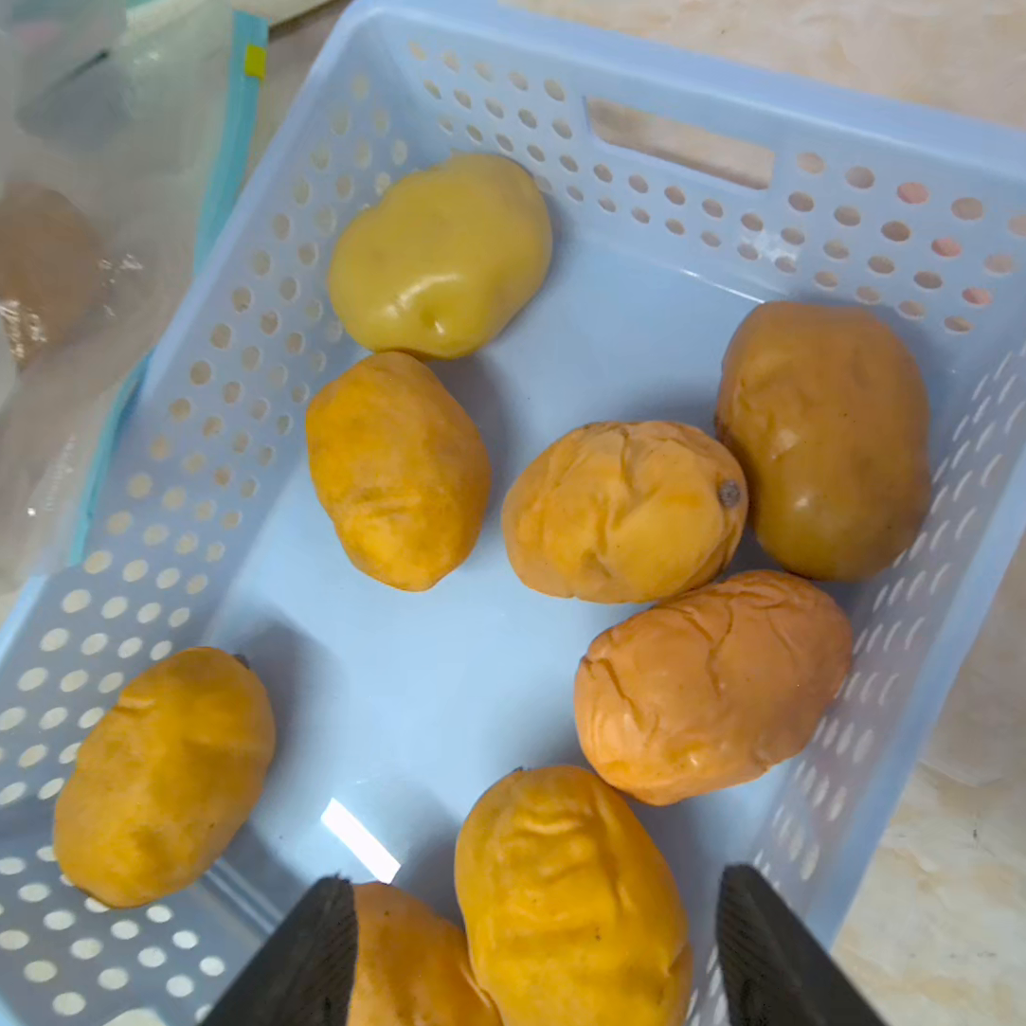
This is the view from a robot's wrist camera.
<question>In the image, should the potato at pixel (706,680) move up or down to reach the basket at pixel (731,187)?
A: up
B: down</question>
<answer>A</answer>
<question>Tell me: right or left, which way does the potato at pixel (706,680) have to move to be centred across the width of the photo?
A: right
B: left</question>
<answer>B</answer>
